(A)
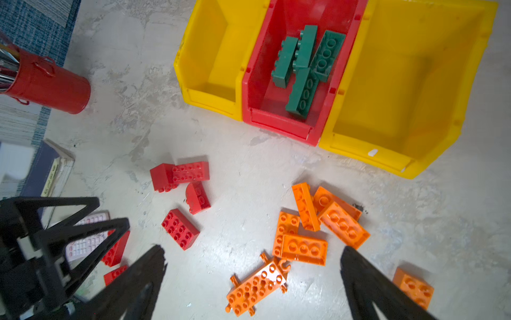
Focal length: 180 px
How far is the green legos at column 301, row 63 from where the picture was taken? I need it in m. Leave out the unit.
0.269
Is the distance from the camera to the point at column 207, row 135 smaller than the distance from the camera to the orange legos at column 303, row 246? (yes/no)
no
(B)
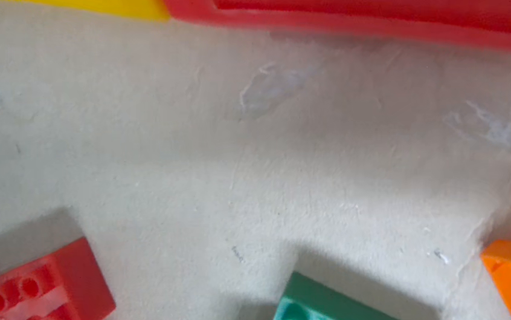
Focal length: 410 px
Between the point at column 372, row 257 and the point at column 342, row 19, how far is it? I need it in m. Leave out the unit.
0.085
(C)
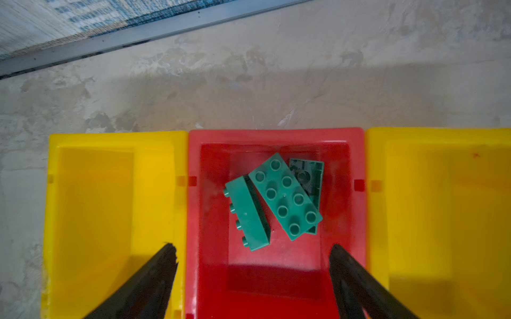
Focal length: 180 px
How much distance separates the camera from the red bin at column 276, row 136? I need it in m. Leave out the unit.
0.122
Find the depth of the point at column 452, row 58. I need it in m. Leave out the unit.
0.179
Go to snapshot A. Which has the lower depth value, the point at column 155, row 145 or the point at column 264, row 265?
point at column 264, row 265
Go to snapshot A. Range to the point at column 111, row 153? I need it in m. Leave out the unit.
0.402
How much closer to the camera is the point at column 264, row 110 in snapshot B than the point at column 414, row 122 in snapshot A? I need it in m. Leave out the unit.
0.090
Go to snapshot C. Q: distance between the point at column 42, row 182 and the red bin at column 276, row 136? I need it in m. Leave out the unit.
0.324
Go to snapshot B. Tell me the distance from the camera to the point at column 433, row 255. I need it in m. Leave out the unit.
0.143
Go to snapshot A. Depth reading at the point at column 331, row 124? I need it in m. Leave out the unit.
0.224
